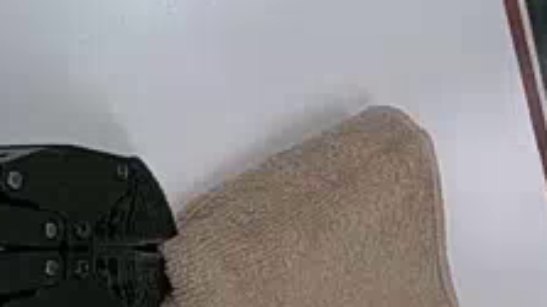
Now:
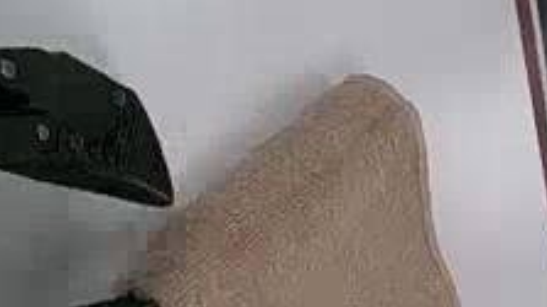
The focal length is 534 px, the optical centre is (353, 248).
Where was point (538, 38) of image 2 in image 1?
[534, 61]
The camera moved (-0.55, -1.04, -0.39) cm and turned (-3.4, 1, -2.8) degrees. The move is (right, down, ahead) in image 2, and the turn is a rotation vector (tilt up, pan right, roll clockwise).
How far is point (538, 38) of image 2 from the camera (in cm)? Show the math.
Match in image 1: (534, 61)
Lens distortion: small
With the camera's turn undone = (534, 61) rotated by (3.4, -1, 2.8) degrees = (537, 35)
Shift in y = 35 − 38 = -3 px, too small to triangulate
Depth by eye ≈ 281.6 cm
